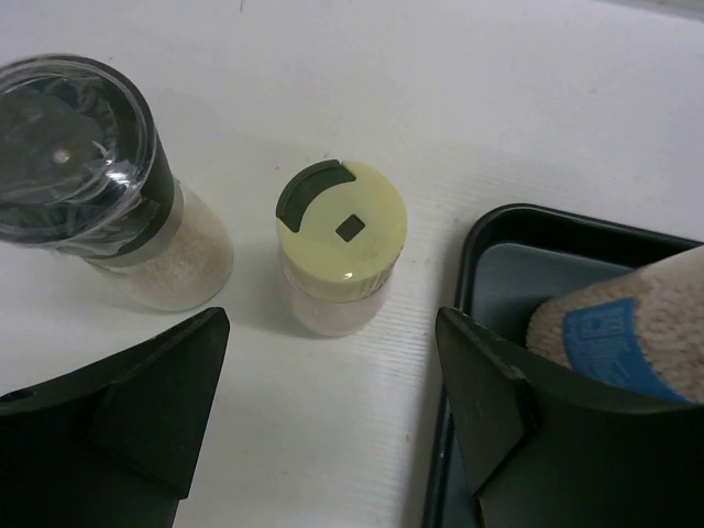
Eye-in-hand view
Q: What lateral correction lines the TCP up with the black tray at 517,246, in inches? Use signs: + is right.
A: 4.4
